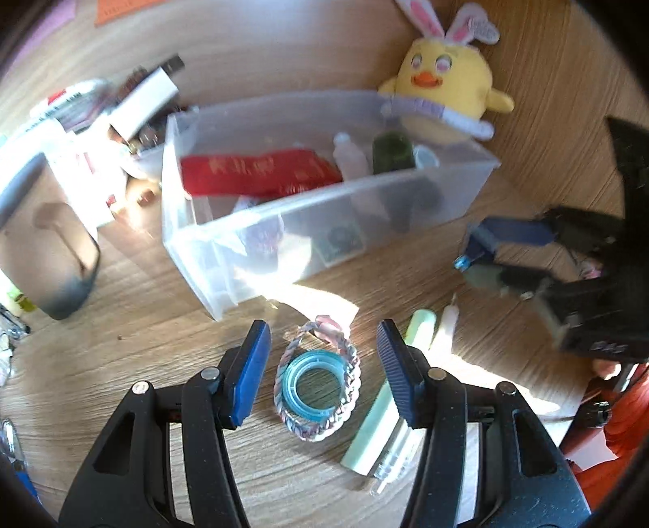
[request] depth of the red packet at pixel 260,173
[reply] 18.0 cm.
[request] So how far is the pale green tube at pixel 385,406 from the red packet at pixel 260,173?
[reply] 18.0 cm.
[request] whether the dark green jar at pixel 394,152 is farther from the viewer than the spot at 367,315
[reply] Yep.
[request] I want to know how far the spot at 482,344 is from the camera.
[reply] 15.2 cm.
[request] Give the depth of the spot at 519,178 relative to the camera.
[reply] 29.0 cm.
